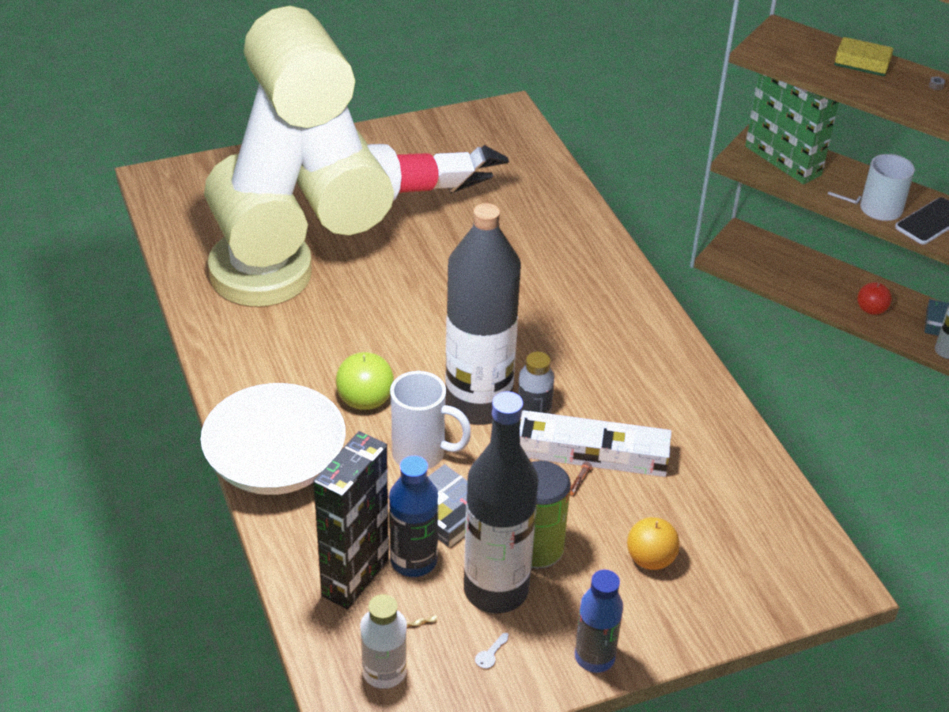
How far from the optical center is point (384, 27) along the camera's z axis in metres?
3.980

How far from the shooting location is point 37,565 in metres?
2.610

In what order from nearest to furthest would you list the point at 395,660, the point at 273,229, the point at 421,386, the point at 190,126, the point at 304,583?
the point at 395,660
the point at 304,583
the point at 421,386
the point at 273,229
the point at 190,126

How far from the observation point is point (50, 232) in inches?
129.75

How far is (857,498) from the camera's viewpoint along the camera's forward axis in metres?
2.783

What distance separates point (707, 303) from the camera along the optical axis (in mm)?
3182

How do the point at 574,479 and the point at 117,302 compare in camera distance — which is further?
the point at 117,302

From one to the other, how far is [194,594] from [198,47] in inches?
71.26

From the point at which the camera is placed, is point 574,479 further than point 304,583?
Yes

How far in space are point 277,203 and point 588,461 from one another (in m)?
0.535

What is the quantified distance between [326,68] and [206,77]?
2.035m

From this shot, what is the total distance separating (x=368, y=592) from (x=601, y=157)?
2077 millimetres

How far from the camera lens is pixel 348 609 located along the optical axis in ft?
5.461

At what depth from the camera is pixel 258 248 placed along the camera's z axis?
1977 millimetres

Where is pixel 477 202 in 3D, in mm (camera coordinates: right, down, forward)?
(4, -232, 2225)

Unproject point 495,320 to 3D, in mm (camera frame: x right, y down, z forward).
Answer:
(25, -43, 1762)

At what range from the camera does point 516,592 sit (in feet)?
5.415
